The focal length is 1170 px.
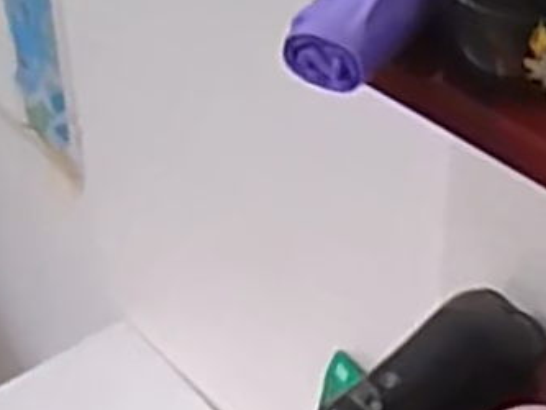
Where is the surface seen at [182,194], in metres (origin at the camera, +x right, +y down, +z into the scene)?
(-0.089, -0.011, 1.149)

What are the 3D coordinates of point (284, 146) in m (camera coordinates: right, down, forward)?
(0.010, -0.056, 1.123)

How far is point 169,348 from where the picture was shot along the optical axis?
118.7cm

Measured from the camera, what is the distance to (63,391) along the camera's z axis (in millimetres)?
1168

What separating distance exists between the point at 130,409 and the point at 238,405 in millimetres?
108

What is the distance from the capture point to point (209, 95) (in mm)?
1110

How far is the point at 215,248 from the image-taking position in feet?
3.818

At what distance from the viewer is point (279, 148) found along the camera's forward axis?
3.694ft

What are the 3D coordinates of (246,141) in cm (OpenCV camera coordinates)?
(-2.6, -6.1, 112.7)

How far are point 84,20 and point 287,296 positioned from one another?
335 mm

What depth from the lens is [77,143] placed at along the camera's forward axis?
3.747 feet

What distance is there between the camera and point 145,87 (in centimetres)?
110.3

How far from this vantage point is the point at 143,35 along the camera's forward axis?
1068mm

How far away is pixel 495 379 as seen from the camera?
0.591 metres
